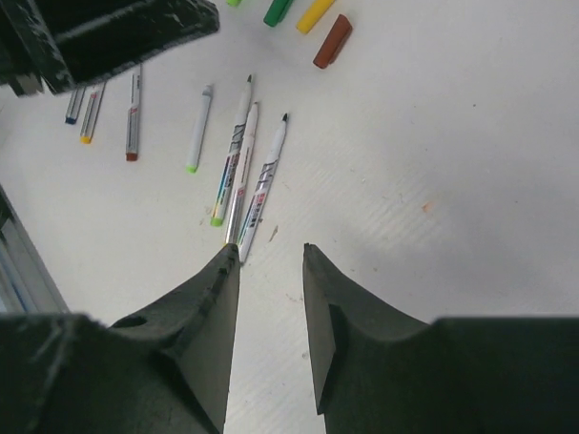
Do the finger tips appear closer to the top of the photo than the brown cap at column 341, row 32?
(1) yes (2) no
2
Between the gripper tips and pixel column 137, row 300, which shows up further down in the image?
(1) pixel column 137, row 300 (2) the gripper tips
1
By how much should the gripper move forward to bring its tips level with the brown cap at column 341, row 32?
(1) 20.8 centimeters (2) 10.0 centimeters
1
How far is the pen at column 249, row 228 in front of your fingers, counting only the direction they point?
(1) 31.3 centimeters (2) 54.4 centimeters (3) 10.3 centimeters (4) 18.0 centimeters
3
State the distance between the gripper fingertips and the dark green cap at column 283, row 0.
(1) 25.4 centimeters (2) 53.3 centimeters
1
